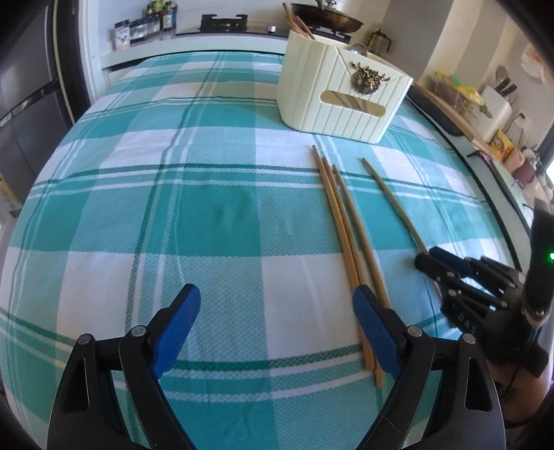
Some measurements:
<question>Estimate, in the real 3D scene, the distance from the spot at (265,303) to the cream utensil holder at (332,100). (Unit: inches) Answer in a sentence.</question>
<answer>The cream utensil holder at (332,100) lies at a distance from the spot at (265,303) of about 9.3in.</answer>
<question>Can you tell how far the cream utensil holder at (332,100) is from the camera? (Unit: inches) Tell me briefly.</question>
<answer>The depth of the cream utensil holder at (332,100) is 8.7in.</answer>
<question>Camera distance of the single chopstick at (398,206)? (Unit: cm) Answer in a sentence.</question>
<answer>In this image, the depth of the single chopstick at (398,206) is roughly 21.7cm.</answer>
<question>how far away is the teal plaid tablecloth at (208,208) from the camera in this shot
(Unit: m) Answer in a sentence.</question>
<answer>The range from the camera to the teal plaid tablecloth at (208,208) is 0.173m.</answer>
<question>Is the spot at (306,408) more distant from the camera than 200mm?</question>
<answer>nope</answer>
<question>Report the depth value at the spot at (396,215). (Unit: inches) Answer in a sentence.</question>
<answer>From where the picture was taken, the spot at (396,215) is about 8.3in away.</answer>
